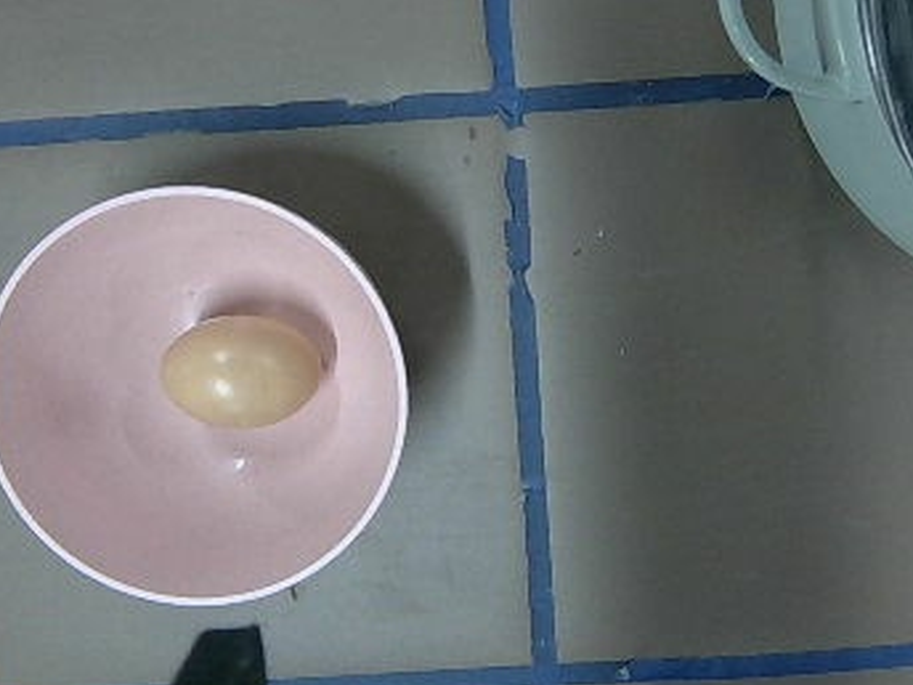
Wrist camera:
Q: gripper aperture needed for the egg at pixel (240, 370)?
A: 4.1 centimeters
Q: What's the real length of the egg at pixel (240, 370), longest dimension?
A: 5.9 centimeters
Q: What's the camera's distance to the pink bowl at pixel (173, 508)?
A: 47.0 centimeters
